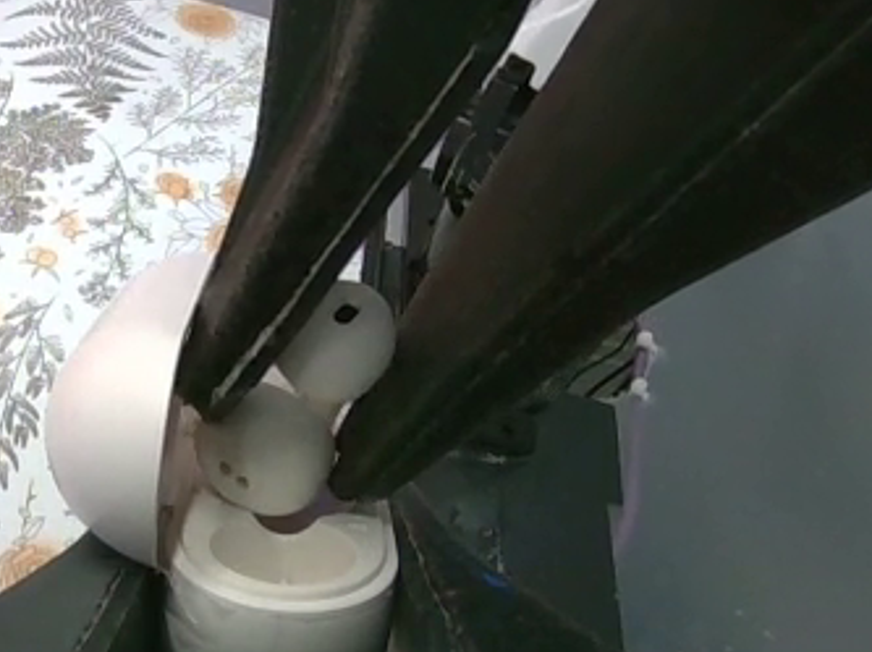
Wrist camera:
### From where this photo was taken, how far away is the white earbud at (x=265, y=459)? Answer in cm. Digits only.
11

